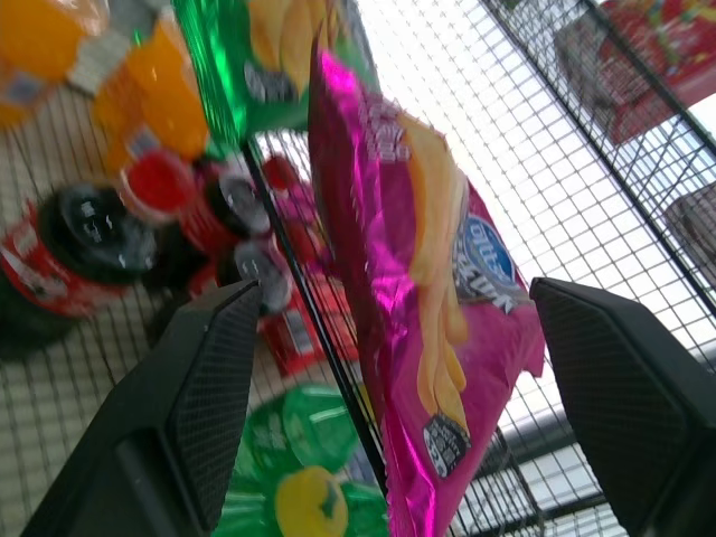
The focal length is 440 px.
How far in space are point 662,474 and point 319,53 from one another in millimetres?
132

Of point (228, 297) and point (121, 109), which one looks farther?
point (121, 109)

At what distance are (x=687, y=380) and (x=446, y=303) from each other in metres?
0.086

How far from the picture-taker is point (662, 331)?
7.2 cm

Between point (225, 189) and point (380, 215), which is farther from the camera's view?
point (225, 189)

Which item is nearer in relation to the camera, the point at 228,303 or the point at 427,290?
the point at 228,303

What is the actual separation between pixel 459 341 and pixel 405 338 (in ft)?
0.114

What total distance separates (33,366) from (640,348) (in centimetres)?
30.4

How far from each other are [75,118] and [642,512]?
48.1 cm

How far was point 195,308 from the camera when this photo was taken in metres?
0.080

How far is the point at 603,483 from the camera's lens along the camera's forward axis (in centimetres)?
7.8

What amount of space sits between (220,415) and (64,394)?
0.814 feet

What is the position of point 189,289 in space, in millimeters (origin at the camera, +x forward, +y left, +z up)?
(360, 134, -16)

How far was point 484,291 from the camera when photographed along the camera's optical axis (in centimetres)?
17.3

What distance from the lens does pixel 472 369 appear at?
151 mm

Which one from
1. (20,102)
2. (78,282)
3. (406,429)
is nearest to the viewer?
(406,429)

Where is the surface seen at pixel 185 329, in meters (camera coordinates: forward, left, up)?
(0.073, 0.028, -0.010)

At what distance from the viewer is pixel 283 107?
0.580ft

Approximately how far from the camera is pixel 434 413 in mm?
126

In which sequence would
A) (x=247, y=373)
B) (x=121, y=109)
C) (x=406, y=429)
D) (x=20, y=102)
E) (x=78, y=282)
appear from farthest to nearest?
1. (x=121, y=109)
2. (x=20, y=102)
3. (x=78, y=282)
4. (x=406, y=429)
5. (x=247, y=373)

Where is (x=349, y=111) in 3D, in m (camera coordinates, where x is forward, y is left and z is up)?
(0.131, 0.001, 0.047)

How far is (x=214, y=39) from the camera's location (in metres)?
0.160

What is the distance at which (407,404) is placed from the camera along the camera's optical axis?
122mm
